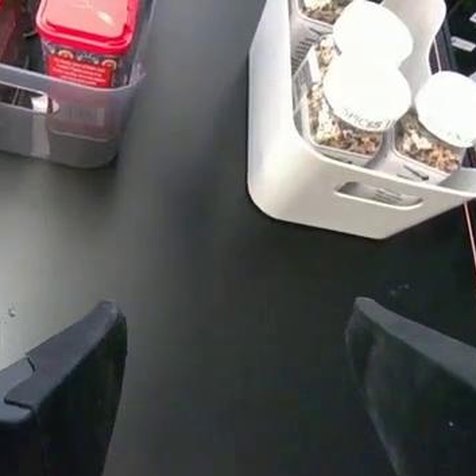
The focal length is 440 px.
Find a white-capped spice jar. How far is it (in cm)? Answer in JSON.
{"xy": [355, 105], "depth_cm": 22.3}
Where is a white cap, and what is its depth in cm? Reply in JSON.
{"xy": [456, 108], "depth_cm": 23.9}
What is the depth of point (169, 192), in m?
0.30
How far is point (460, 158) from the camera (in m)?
0.25
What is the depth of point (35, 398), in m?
0.06
